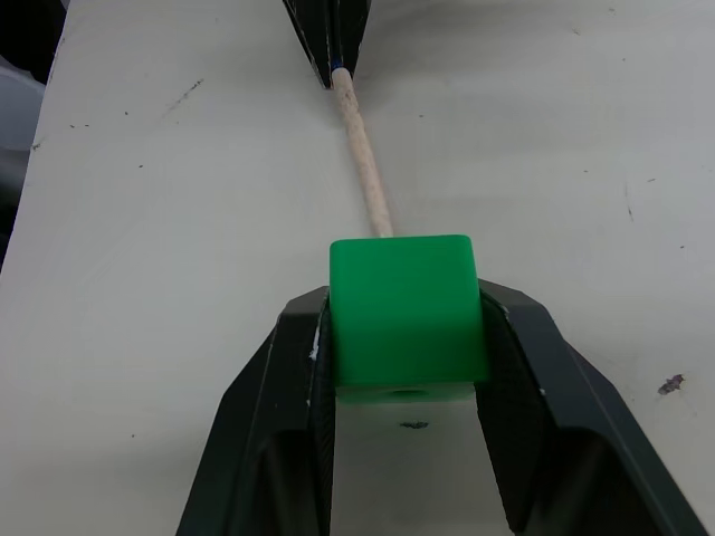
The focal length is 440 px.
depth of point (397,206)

11.1cm

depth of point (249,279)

10.5cm

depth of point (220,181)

11.6cm

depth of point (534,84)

12.8cm

